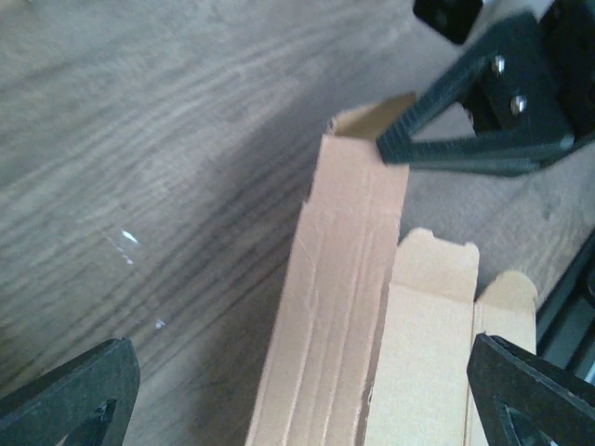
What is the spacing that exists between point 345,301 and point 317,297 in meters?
0.013

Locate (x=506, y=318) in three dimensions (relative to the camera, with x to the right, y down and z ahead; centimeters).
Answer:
(17.1, 7.7, 30.2)

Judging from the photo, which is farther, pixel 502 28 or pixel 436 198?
pixel 436 198

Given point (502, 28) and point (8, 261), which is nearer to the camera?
point (502, 28)

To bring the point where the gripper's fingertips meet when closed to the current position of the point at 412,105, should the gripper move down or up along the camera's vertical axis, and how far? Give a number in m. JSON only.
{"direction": "up", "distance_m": 0.094}

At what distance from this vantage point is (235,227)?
0.271 m

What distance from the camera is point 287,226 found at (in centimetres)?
28.0

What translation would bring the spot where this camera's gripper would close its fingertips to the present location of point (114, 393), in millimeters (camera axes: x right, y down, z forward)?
(-44, 4, -11)

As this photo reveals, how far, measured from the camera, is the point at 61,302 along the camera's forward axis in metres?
0.231

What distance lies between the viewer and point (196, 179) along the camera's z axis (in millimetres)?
274

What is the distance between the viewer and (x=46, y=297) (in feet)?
0.752

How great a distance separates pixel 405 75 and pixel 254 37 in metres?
0.148

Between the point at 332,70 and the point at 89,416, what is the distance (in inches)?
12.74

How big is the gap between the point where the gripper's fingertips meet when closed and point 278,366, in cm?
6.5

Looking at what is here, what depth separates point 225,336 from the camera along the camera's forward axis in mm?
248

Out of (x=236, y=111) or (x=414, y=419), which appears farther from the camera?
(x=236, y=111)

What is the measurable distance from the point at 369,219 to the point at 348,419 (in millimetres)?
87

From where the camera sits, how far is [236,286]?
0.849 ft

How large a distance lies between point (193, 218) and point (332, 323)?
5.81 inches

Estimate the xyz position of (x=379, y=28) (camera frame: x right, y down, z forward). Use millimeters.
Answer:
(79, -198, 361)

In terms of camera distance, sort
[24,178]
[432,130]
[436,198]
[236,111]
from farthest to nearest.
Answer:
[432,130]
[436,198]
[236,111]
[24,178]

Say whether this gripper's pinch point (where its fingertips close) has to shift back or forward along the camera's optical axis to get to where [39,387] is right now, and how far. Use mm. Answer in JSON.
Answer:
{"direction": "back", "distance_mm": 30}

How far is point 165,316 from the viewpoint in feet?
0.796

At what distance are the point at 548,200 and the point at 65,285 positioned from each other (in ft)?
1.364

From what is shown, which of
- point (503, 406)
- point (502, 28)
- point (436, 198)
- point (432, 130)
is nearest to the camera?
point (503, 406)

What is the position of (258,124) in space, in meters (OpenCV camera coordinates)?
(-0.035, -0.083, 0.300)

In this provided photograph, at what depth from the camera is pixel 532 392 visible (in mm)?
70
